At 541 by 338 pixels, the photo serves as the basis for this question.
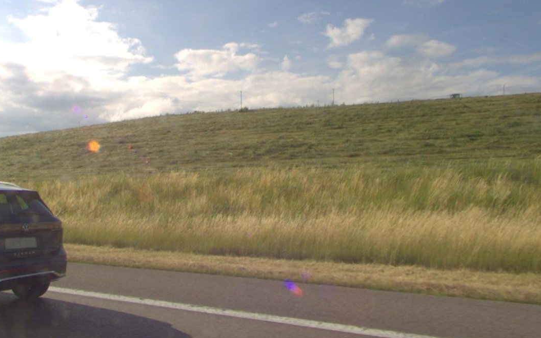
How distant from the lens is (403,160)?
1312 inches

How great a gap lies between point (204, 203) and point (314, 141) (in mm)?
25489

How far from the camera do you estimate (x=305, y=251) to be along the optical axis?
12432mm

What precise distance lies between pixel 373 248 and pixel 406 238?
2.85ft

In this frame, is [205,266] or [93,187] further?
[93,187]

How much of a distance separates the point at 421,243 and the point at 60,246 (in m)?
8.43

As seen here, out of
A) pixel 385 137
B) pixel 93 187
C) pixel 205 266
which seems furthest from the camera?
pixel 385 137

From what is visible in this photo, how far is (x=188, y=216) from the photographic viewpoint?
65.5 feet

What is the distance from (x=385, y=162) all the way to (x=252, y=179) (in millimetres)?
9185

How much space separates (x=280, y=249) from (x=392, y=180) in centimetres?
1373

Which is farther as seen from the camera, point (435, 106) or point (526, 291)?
point (435, 106)

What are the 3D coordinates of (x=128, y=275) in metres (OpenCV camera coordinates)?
(-2.68, 1.94, 9.18)

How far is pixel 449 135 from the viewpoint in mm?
40929

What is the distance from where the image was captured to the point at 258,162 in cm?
3847

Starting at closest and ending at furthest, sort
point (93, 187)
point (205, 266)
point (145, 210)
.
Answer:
point (205, 266)
point (145, 210)
point (93, 187)

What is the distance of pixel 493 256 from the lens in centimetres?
1105

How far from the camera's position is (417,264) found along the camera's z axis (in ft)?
37.3

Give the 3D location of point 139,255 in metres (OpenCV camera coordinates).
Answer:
(-3.38, 2.14, 12.65)

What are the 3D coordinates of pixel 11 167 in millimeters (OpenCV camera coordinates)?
(-26793, -182, 48739)

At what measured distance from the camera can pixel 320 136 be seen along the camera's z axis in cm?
4918

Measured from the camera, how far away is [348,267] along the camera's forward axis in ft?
36.3

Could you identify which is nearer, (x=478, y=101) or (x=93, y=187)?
(x=93, y=187)

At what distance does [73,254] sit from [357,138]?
131 ft
